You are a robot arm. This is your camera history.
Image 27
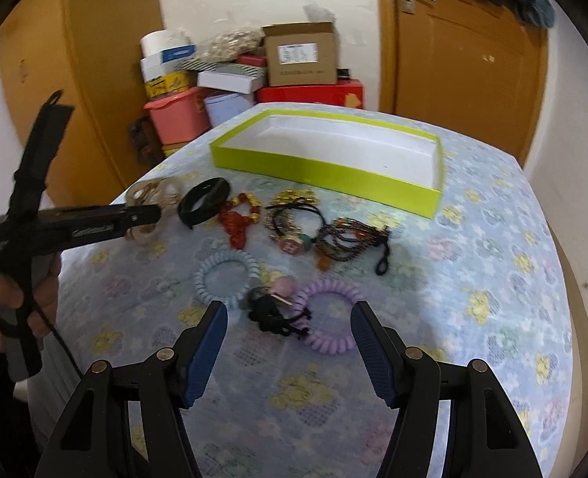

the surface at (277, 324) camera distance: 5.4 inches
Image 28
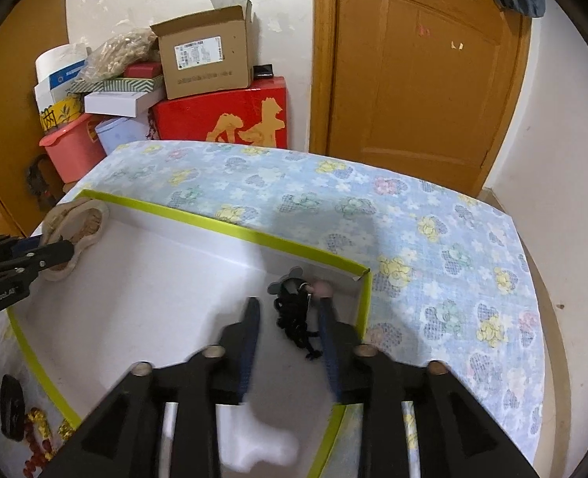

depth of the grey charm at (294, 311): 5.0 inches
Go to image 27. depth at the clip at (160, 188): 8.5 inches
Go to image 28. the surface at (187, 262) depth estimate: 6.3 inches
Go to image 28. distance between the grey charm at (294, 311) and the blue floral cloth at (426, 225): 5.7 inches
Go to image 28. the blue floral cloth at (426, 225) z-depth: 7.6 inches
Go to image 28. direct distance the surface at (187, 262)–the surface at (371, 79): 31.2 inches
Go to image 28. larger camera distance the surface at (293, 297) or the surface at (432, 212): the surface at (432, 212)
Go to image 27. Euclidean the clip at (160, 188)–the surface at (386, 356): 9.5 inches
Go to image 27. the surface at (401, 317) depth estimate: 5.8 inches
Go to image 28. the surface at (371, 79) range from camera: 25.1 inches
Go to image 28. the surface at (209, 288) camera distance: 5.8 inches
